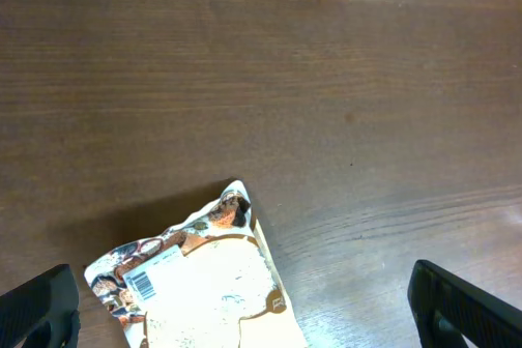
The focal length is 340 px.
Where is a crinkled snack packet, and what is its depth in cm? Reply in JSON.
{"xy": [187, 285], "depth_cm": 28.9}
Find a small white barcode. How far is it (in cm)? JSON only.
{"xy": [142, 281], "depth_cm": 27.1}
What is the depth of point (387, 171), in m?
0.393
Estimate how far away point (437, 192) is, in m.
0.421
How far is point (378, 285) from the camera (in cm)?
39.3
